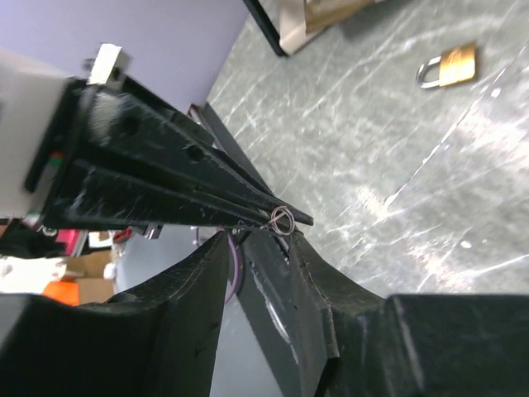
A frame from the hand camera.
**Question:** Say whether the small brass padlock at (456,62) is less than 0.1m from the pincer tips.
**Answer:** No.

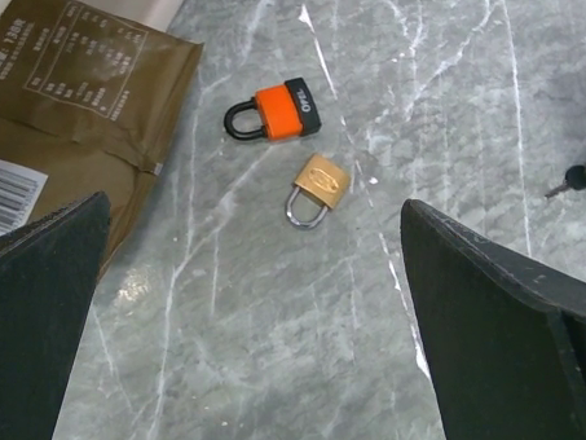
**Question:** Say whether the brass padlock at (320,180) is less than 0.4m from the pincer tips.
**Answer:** Yes.

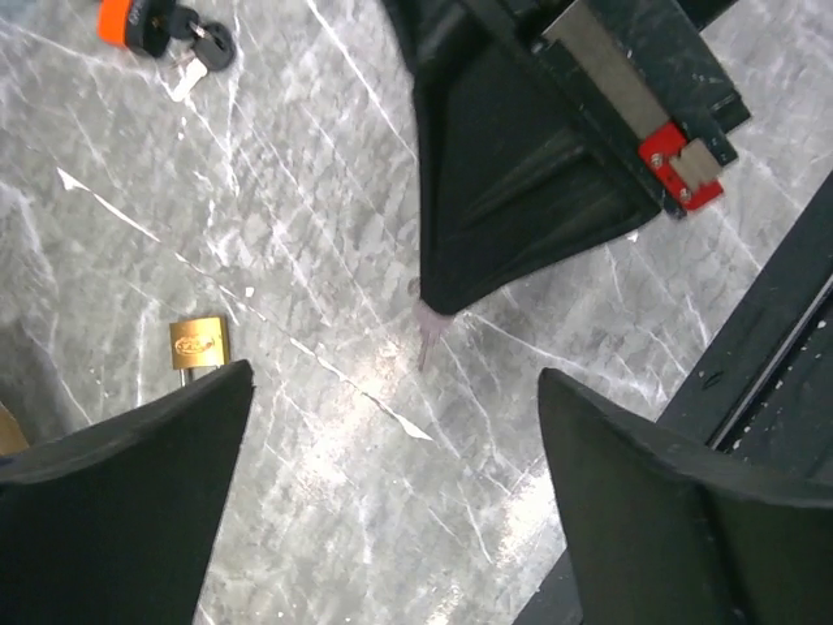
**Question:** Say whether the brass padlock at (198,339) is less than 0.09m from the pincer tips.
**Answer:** No.

